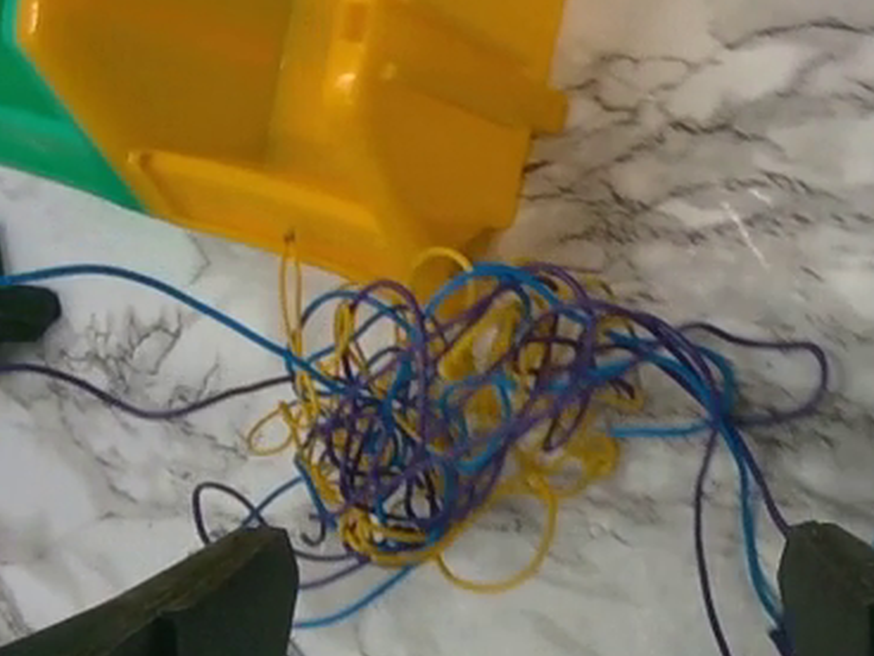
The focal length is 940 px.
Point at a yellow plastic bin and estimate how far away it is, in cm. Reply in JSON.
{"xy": [300, 39], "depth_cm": 28.9}
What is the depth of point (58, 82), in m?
0.242
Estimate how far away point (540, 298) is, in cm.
22.4
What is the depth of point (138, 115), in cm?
25.9
